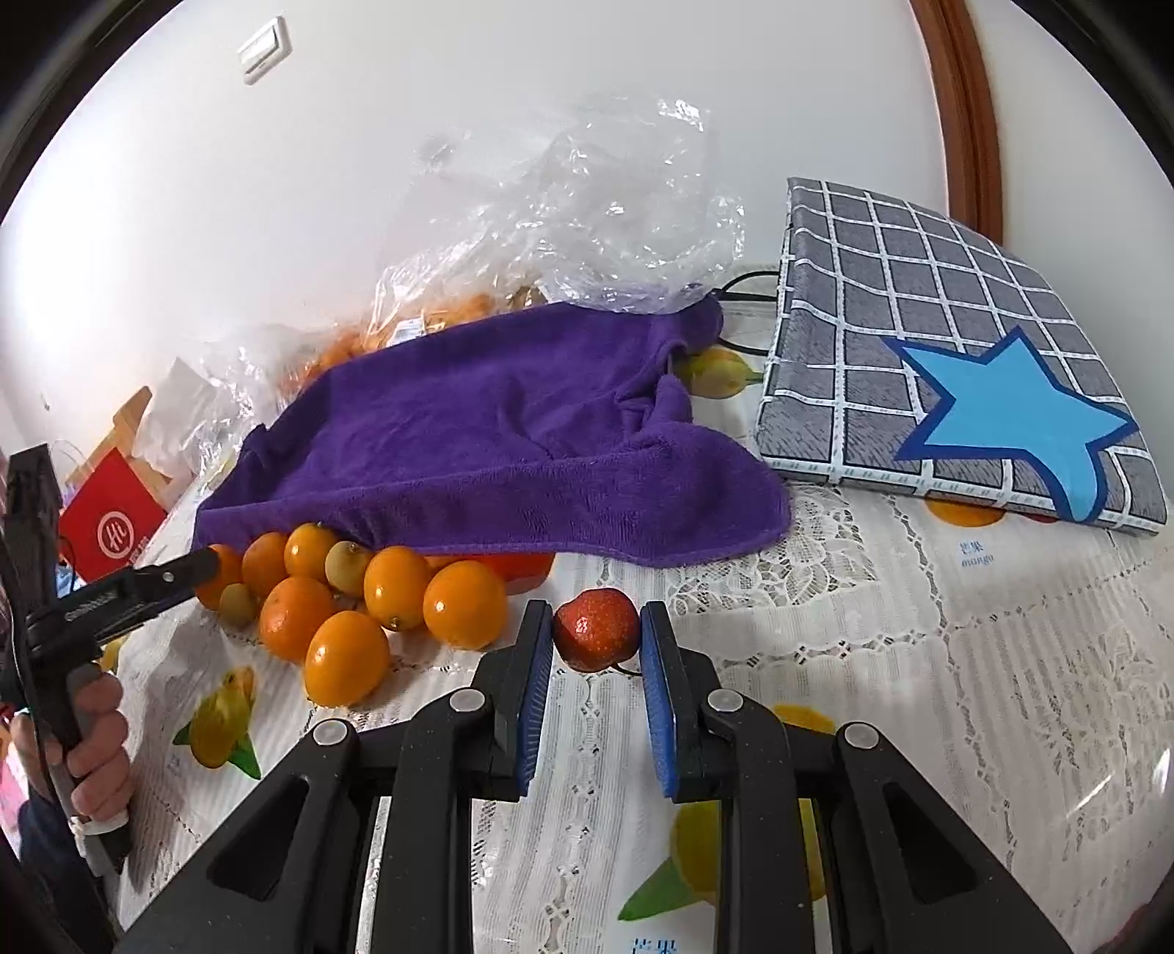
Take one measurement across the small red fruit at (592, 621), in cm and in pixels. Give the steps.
True size ~ 2.1 cm
Opposite edges: (581, 593), (612, 666)
Size in pixels = sqrt((612 - 581)**2 + (666 - 593)**2) = 79 px
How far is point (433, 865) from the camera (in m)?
0.04
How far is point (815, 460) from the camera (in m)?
0.17
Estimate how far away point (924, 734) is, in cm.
9.5
